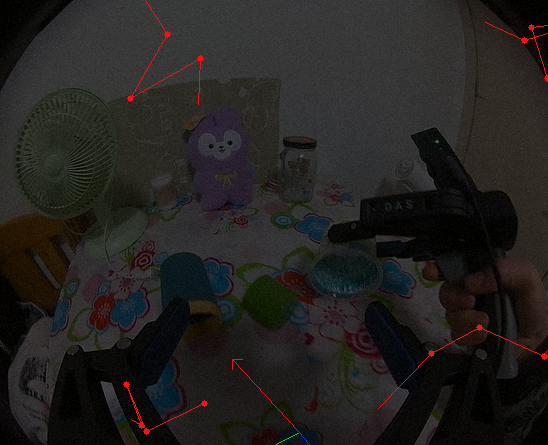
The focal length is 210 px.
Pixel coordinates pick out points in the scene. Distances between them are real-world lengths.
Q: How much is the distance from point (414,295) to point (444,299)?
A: 5.2 inches.
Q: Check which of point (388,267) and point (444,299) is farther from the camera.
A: Point (388,267).
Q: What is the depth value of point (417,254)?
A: 6.1 inches.
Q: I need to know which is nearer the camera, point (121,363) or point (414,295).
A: Point (121,363).
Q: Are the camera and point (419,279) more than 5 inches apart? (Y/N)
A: Y.
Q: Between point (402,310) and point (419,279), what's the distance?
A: 3.1 inches.
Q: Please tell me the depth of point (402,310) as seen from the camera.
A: 9.3 inches.
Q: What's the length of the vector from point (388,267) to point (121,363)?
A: 13.4 inches.
